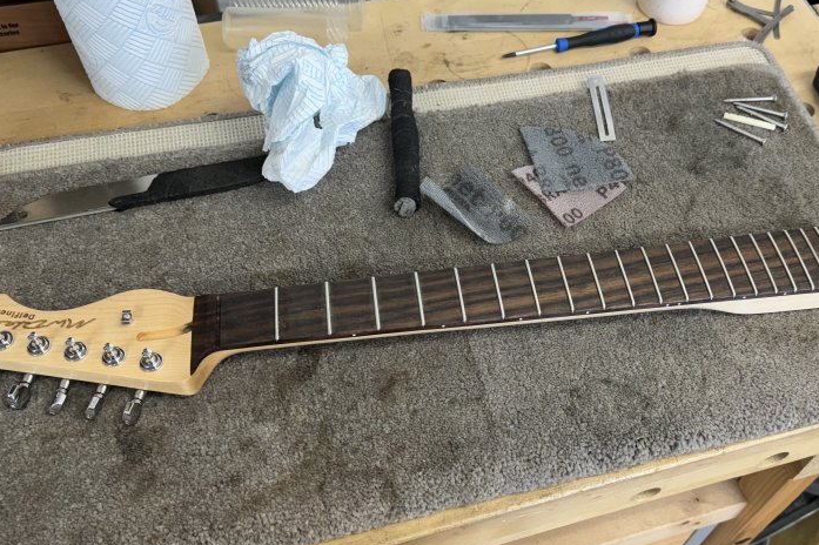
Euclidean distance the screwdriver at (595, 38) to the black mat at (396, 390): 0.404 m
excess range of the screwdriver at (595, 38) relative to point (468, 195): 0.126 m
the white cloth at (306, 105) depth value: 0.735 m
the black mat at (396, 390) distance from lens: 0.669 m
